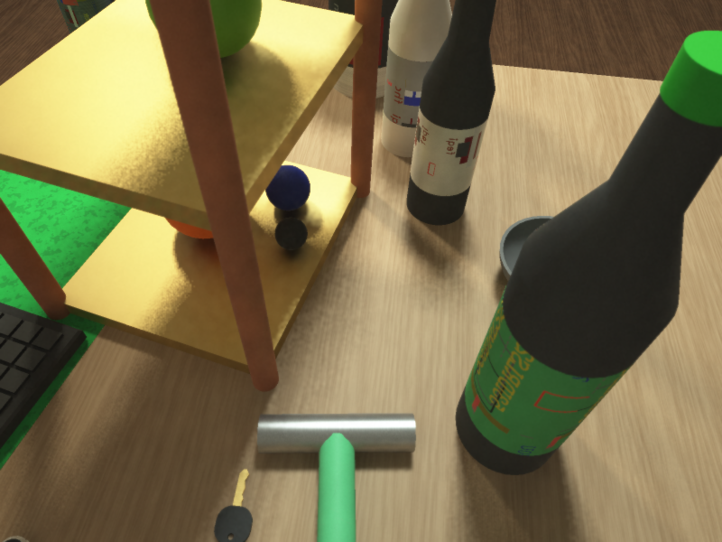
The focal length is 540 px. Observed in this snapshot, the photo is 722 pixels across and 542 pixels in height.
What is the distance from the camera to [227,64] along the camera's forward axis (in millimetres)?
373

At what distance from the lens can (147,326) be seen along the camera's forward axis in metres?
0.435

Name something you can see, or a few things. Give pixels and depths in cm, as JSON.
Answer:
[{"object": "ball", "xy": [289, 188], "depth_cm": 48.9}, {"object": "hammer", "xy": [336, 455], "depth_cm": 36.6}, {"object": "key", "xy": [235, 517], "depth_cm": 36.0}, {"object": "bottle", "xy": [596, 279], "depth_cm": 23.1}]

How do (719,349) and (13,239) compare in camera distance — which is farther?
(719,349)

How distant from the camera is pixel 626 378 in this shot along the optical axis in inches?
17.26

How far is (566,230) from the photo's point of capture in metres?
0.241

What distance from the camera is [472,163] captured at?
48.6 cm

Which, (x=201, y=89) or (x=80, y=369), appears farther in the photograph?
(x=80, y=369)

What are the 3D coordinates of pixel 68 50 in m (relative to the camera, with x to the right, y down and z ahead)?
(-0.205, -0.154, 0.377)

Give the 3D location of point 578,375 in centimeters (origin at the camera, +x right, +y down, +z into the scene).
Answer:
(10.8, 5.2, 26.8)

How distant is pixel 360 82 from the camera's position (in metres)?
0.453

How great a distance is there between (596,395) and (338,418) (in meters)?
0.174

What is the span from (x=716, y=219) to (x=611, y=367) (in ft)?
1.297

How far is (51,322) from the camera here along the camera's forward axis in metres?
0.436

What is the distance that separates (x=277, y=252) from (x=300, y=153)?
0.158 metres

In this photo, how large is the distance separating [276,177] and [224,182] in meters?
0.244

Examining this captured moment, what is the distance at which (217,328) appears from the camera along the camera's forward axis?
436 millimetres

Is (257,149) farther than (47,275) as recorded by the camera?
No
